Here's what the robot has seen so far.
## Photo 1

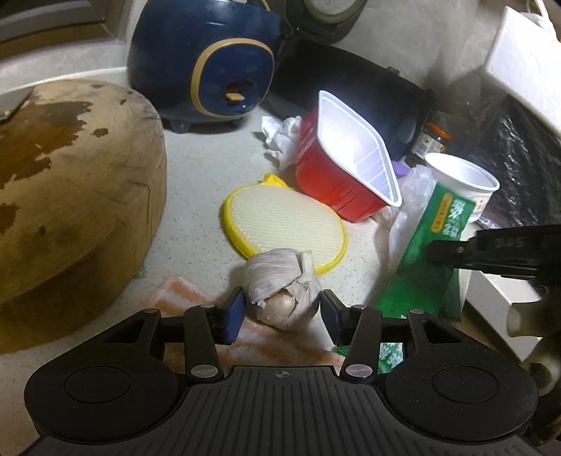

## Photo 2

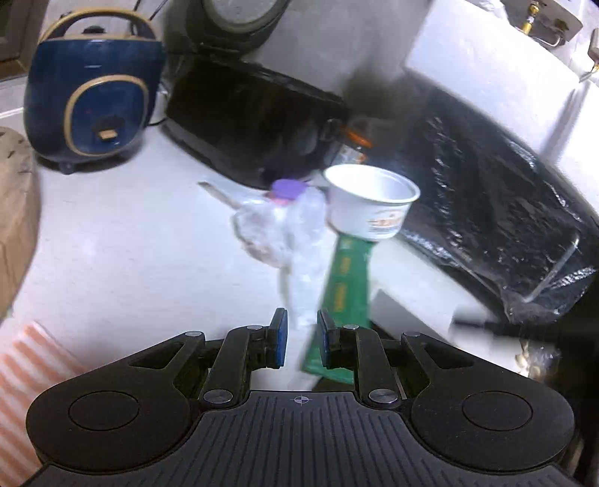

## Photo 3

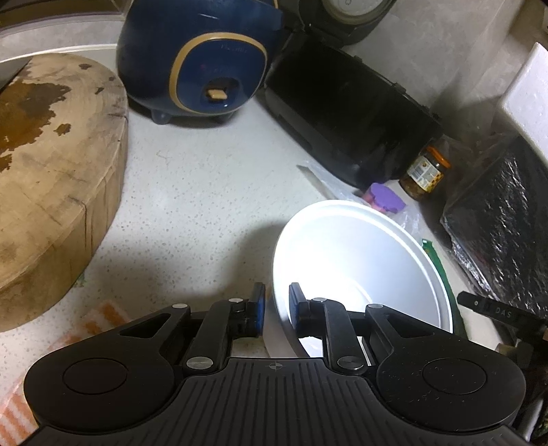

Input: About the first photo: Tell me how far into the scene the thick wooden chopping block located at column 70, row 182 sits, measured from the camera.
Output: It's about 124mm away.
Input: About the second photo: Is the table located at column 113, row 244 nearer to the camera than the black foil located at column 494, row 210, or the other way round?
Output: It's the table.
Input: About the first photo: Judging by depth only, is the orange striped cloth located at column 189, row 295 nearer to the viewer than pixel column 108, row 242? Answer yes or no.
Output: no
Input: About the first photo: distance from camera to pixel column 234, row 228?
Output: Roughly 201mm.
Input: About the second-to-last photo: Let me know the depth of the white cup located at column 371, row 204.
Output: The depth is 360mm.
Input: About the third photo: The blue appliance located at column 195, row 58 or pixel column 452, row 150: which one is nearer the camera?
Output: The blue appliance located at column 195, row 58.
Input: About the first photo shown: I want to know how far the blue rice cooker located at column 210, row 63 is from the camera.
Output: The camera is 238mm from the blue rice cooker located at column 210, row 63.
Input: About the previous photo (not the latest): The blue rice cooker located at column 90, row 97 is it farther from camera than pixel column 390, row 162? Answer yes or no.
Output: no
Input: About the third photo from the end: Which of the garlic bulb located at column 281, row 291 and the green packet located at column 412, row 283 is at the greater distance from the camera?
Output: The green packet, by depth.
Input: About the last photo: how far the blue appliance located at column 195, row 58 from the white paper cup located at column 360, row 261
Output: 251mm
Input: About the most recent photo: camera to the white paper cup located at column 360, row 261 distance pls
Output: Approximately 205mm.
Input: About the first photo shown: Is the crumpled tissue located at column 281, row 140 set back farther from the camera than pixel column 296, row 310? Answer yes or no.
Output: yes
